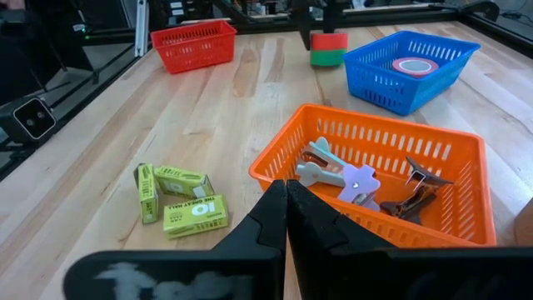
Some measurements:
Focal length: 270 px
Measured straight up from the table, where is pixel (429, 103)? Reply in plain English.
Measured up from the table, pixel (429, 103) is at 0.0 inches.
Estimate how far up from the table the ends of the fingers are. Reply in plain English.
The fingertips are 4.4 inches off the table.
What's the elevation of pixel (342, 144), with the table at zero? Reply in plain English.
Relative to the table, the height of pixel (342, 144) is 1.0 inches.
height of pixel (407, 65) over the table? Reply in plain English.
Relative to the table, the height of pixel (407, 65) is 1.1 inches.
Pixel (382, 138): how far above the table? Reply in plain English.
Relative to the table, the height of pixel (382, 138) is 1.6 inches.
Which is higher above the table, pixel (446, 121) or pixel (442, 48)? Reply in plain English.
Of pixel (446, 121) and pixel (442, 48), pixel (442, 48) is higher.
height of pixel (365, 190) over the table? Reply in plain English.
Relative to the table, the height of pixel (365, 190) is 1.5 inches.
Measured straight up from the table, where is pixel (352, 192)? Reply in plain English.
Measured up from the table, pixel (352, 192) is at 1.4 inches.
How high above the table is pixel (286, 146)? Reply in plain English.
Measured up from the table, pixel (286, 146) is at 1.7 inches.
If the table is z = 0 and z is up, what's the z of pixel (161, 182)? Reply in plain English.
Pixel (161, 182) is 0.7 inches above the table.
